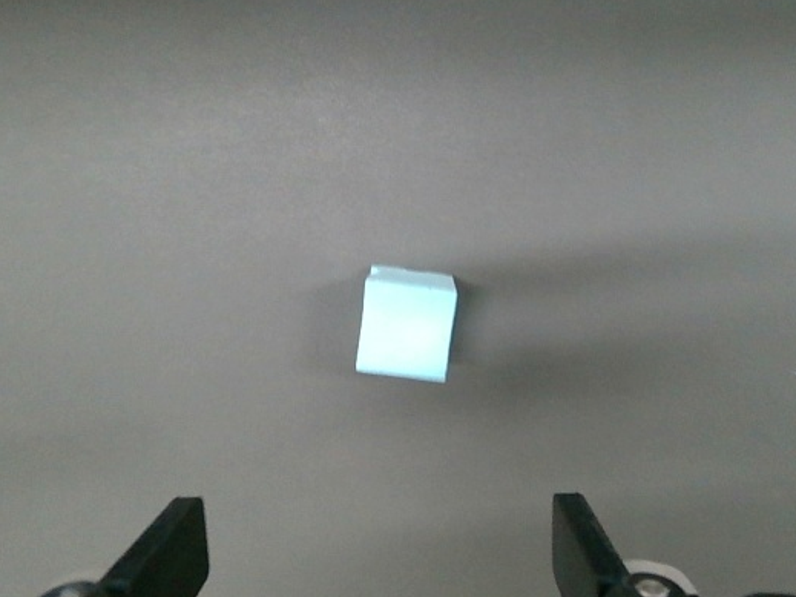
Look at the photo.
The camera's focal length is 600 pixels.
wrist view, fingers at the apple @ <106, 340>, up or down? no apple visible
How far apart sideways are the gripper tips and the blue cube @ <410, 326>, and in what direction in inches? right by 0.2 inches
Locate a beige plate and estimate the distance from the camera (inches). not in view
